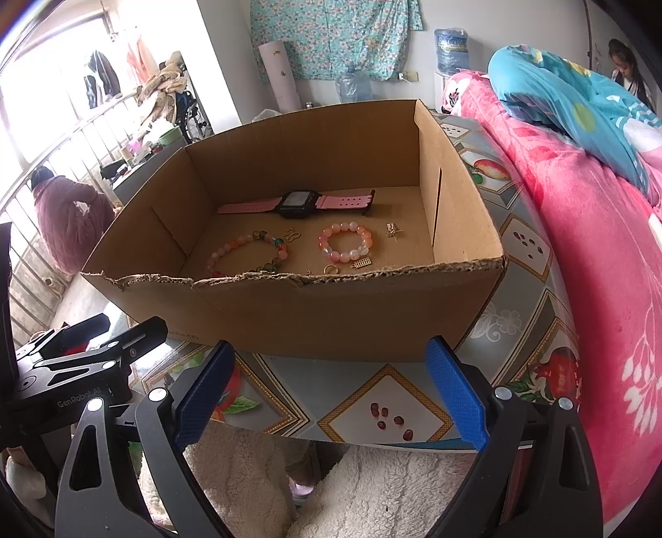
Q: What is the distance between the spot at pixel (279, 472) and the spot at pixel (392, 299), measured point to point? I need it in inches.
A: 10.9
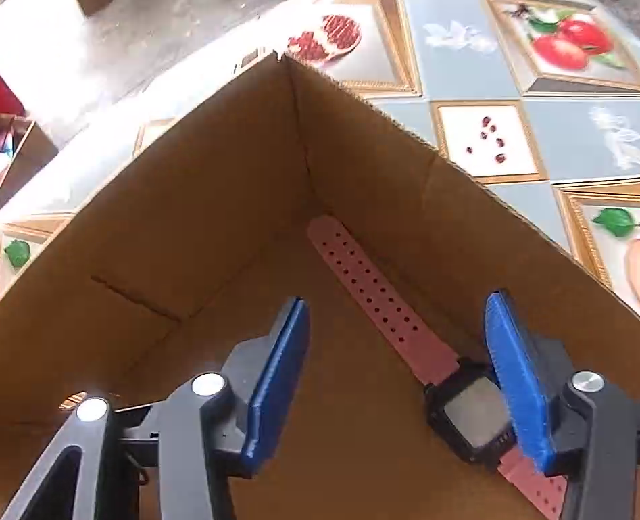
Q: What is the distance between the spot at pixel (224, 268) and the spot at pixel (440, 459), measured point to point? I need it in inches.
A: 6.7
